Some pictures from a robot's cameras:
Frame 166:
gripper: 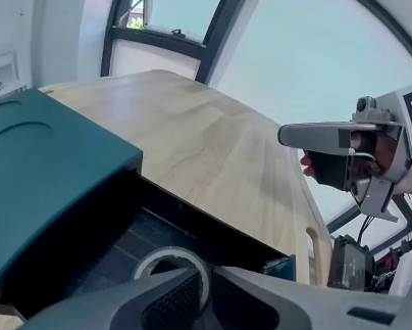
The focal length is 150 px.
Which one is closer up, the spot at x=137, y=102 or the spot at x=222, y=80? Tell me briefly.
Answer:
It looks like the spot at x=137, y=102 is nearer.
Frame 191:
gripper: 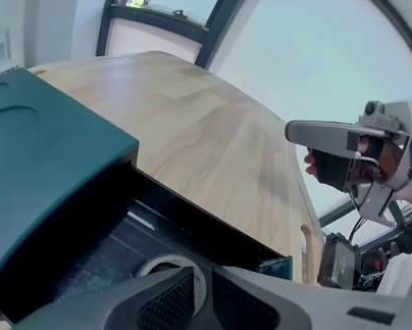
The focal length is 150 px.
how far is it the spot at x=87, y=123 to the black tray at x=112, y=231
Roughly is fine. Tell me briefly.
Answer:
Around 9 centimeters.
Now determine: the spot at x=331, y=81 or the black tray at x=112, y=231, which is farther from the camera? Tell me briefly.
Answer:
The spot at x=331, y=81 is the more distant one.
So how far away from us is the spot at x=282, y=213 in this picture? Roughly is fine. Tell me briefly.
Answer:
24 centimeters.
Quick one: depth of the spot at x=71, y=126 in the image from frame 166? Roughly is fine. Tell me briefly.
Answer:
Roughly 12 centimeters from the viewpoint.
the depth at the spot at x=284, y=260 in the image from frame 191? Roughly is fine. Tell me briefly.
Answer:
About 12 centimeters from the camera.
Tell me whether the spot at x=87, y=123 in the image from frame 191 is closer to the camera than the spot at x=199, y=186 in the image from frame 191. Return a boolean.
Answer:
True
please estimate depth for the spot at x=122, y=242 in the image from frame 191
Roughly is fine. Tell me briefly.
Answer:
Somewhere near 12 centimeters.
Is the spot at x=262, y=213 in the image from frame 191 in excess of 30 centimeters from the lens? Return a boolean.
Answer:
False
